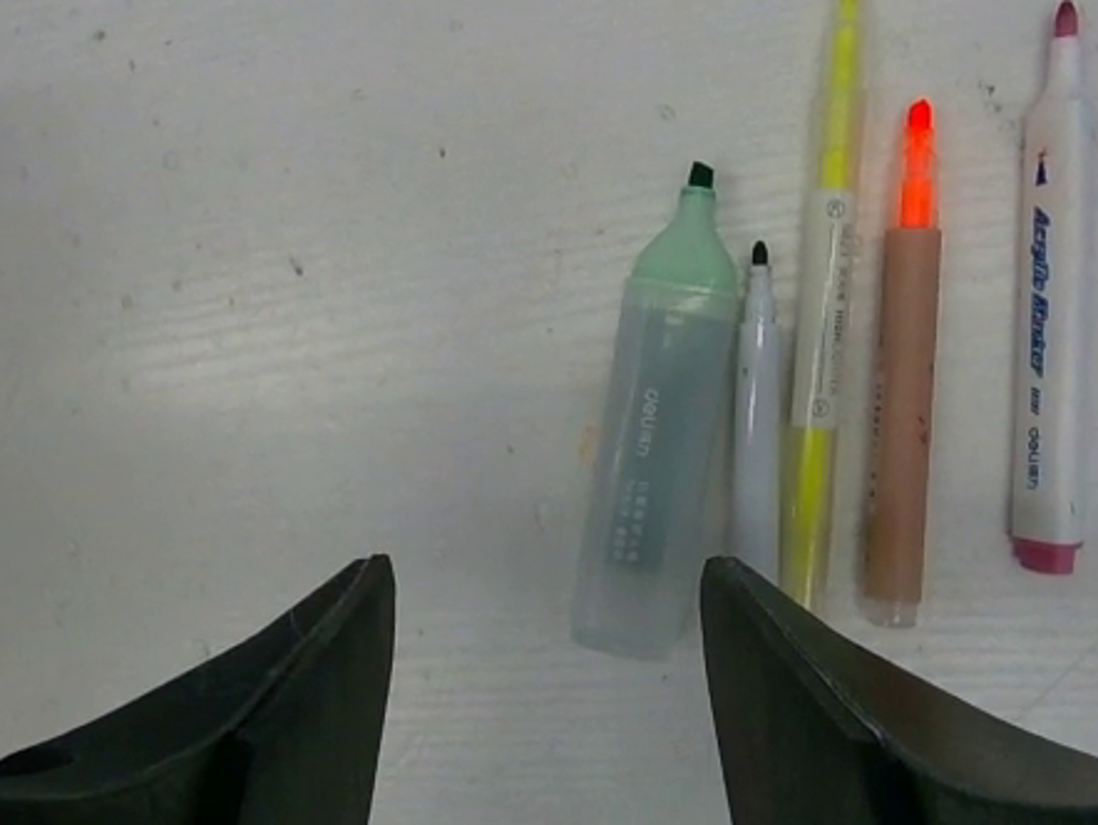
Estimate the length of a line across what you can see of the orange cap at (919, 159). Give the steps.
Actual size ≈ 2.6 cm
Endpoints: (919, 100), (919, 227)
Size in pixels = 227 − 100 = 127 px
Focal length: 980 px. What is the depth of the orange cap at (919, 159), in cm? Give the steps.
Distance from the camera = focal length × actual size ÷ size in pixels = 980 × 2.6 ÷ 127 = 20.1 cm
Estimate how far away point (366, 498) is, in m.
0.224
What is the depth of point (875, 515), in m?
0.200
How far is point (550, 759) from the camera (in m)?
0.220
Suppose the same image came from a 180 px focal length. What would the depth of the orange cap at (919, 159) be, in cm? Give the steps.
Distance from the camera = focal length × actual size ÷ size in pixels = 180 × 2.6 ÷ 127 = 3.7 cm
